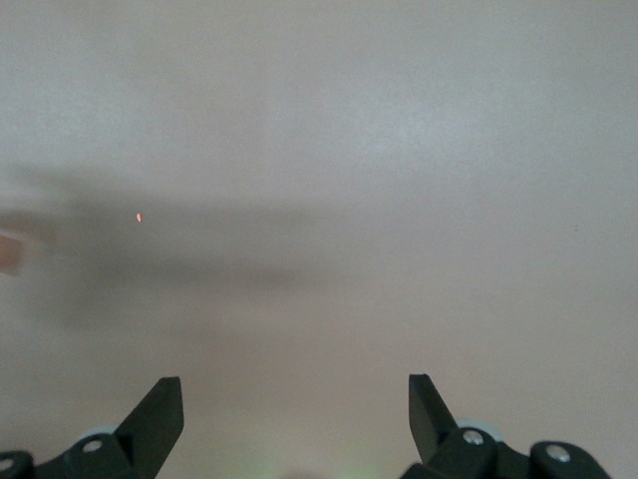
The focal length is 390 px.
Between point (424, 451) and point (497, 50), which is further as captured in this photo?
point (497, 50)

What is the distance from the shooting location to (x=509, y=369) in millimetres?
622

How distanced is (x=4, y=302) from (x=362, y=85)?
69.0cm

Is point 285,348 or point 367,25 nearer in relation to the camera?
point 367,25

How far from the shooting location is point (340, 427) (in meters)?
0.663

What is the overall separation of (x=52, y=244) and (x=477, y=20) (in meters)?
0.728

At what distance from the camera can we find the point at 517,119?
54.2 centimetres

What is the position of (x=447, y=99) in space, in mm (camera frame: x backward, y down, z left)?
(-543, -200, -177)

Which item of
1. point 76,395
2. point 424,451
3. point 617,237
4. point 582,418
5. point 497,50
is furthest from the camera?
point 76,395

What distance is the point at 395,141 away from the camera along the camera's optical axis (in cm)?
55.9

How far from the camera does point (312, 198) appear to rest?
58.3 cm

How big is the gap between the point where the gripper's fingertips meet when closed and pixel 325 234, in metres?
0.436

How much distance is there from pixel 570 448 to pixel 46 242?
73.8cm

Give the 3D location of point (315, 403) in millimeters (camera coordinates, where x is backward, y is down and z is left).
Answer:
(-657, 277, 10)

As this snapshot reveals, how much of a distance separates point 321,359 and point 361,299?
12.4 cm

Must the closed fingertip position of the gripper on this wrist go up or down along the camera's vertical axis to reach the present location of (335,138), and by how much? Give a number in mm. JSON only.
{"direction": "up", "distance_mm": 210}

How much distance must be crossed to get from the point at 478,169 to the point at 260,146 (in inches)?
12.61

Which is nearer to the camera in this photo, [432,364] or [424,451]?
[424,451]

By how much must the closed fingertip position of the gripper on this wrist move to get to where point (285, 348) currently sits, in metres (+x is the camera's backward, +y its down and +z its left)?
(-0.475, 0.118, 0.049)

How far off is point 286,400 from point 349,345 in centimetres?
15.0

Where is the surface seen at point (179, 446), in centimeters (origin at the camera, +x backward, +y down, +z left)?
(-69.1, 37.1, 25.6)

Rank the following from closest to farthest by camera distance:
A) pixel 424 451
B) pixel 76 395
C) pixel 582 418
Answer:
1. pixel 424 451
2. pixel 582 418
3. pixel 76 395

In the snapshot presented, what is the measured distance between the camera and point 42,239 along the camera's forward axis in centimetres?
62.4

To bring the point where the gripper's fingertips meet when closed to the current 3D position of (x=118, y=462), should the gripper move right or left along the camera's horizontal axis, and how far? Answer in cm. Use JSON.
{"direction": "left", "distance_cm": 4.0}

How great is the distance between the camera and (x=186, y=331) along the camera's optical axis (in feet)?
2.109

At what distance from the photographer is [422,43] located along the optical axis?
20.84 inches

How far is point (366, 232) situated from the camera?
59.0 centimetres
